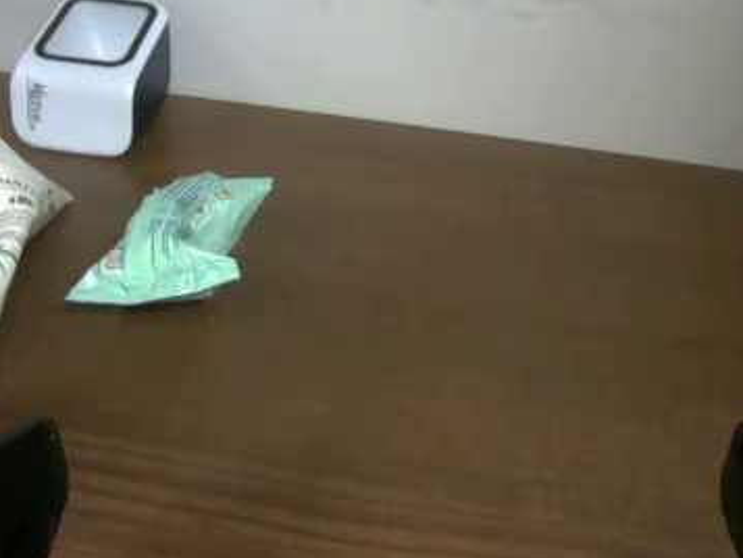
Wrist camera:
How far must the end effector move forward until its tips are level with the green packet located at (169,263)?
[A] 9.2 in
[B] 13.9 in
[A]
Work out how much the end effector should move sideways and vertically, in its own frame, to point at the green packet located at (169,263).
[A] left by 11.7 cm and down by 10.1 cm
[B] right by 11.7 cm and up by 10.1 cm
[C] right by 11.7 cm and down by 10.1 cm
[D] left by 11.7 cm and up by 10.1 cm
[A]
